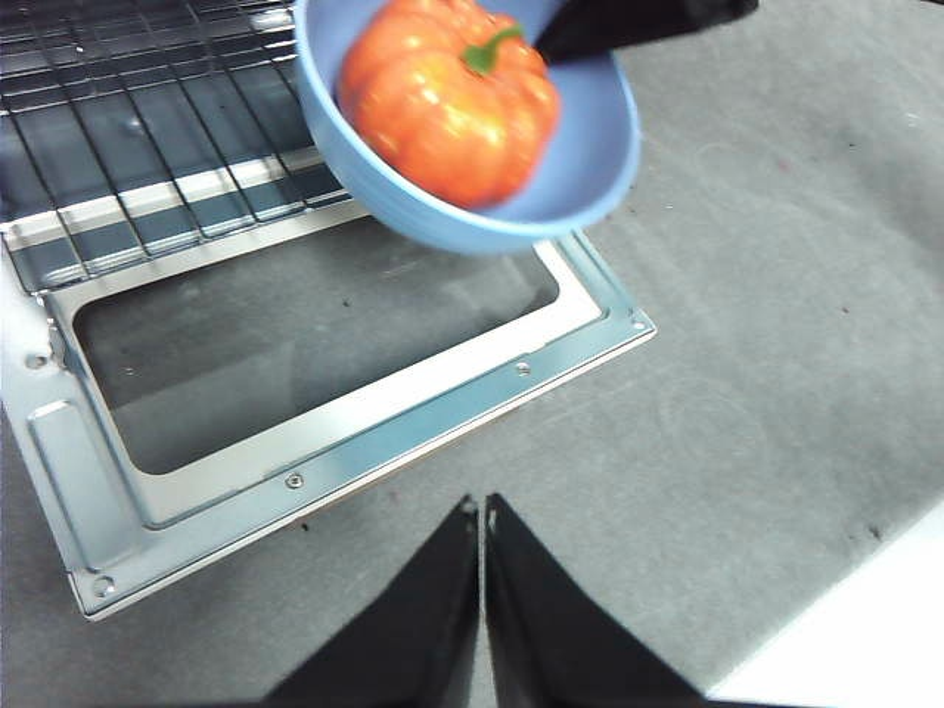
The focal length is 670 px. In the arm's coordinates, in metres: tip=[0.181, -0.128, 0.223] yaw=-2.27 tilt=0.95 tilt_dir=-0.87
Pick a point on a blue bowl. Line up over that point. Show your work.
Blue bowl: pixel (575, 176)
Going straight down, the gripper lands at: (381, 673)
Offset right in the picture ≈ 0.057 m
Offset up in the picture ≈ 0.180 m
Picture right, in the arm's axes = (cos(yaw), sin(yaw)) = (cos(-2.27), sin(-2.27)) = (-0.644, -0.765)
Picture up, in the arm's axes = (-sin(yaw), cos(yaw)) = (0.765, -0.644)
Move = offset right × picture right + offset up × picture up = 0.057 × (-0.644, -0.765) + 0.180 × (0.765, -0.644) = (0.101, -0.160) m
New position = tip + move = (0.181, -0.128) + (0.101, -0.160) = (0.282, -0.288) m
Distance to move = √(0.101² + (-0.160)²) = 0.189 m
Lined up to begin with (within 0.02 m)? 0.189 ≥ 0.02, so no
